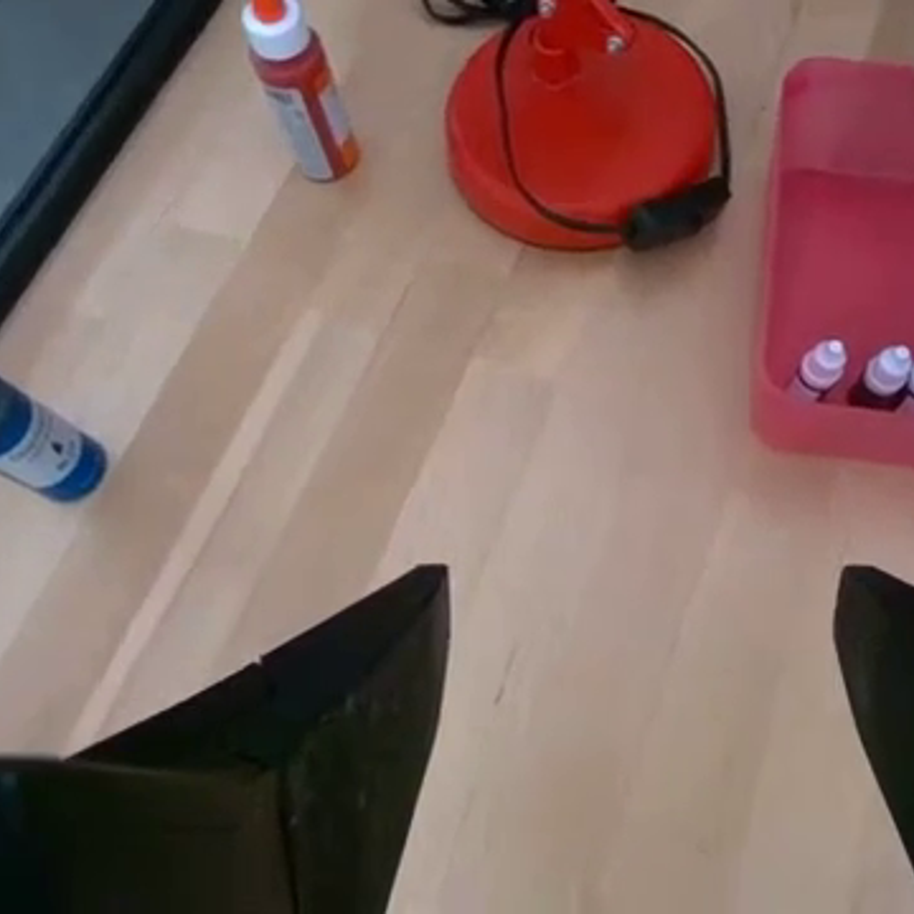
Input: you're the gripper. is the small whitish bottle at (818,371) less than 0.2 meters from your fingertips?
1) Yes
2) No
Output: 2) No
